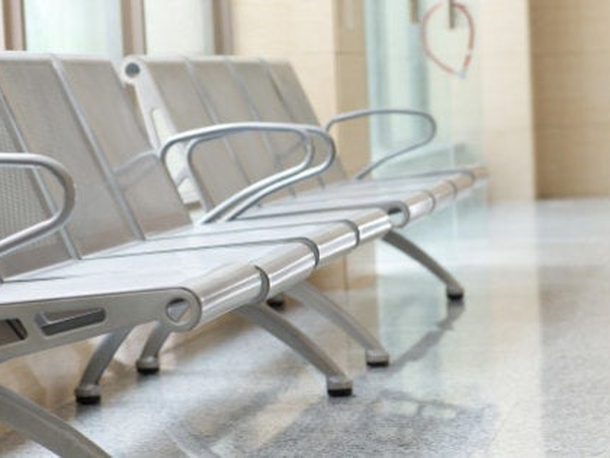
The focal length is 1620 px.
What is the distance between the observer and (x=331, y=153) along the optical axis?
4531mm

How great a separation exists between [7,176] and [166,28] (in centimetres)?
310

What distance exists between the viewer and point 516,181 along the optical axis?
1310 centimetres

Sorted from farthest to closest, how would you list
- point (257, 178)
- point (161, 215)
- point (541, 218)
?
point (541, 218) → point (257, 178) → point (161, 215)

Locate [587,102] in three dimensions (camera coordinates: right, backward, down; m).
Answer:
(2.39, -13.69, -1.07)

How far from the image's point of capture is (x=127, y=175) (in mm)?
4471

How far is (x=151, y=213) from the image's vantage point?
4.55 meters

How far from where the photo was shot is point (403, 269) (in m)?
7.85

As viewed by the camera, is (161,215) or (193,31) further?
(193,31)

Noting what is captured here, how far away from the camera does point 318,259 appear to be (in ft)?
12.8

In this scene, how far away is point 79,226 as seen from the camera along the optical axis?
13.1 ft

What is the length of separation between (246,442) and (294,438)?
0.12 meters

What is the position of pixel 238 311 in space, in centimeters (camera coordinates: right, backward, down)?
(-18, -443, 23)

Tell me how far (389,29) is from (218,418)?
4.70 m

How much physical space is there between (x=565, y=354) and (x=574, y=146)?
29.3 ft

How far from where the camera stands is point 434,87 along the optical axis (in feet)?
31.8

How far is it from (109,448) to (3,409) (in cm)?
92

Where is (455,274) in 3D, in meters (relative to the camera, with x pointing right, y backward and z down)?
(0.70, -7.54, 0.21)

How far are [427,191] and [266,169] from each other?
0.61 metres

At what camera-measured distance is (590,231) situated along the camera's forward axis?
963 cm

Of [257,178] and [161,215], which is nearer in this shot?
[161,215]

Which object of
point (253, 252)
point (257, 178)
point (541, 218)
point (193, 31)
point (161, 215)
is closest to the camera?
point (253, 252)

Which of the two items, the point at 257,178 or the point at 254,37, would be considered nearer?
the point at 257,178
